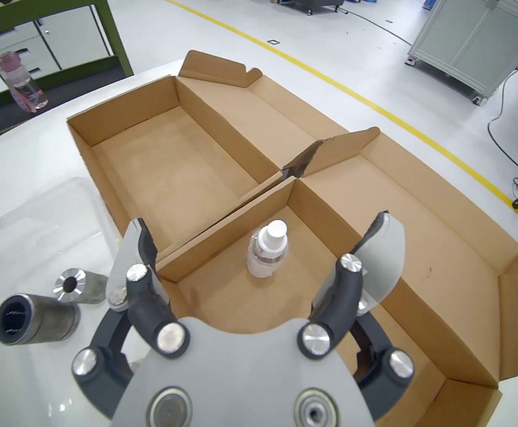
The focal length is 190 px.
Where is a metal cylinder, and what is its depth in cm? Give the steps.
Pixel: (76, 285)
Edges: (78, 302), (81, 269)
Size in pixels = sqrt((81 - 78)**2 + (302 - 269)**2) = 33 px
True size ~ 3.8 cm
Depth = focal length * true size / size in pixels = 190 * 3.8 / 33 = 21.9 cm
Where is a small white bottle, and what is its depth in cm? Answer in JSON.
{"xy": [268, 242], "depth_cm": 15.9}
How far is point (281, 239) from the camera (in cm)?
15.2
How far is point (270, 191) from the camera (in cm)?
24.8
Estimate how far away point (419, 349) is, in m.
0.22
